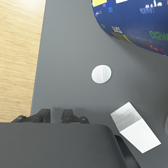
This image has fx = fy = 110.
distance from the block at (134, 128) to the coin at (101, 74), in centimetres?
Looks like 8.3 cm.
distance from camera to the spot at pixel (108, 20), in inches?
2.8 in from the camera.
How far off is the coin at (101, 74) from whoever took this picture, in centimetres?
The depth is 12.8 cm.
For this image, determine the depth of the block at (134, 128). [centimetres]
Maybe 14.3 cm.
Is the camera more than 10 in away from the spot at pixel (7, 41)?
Yes
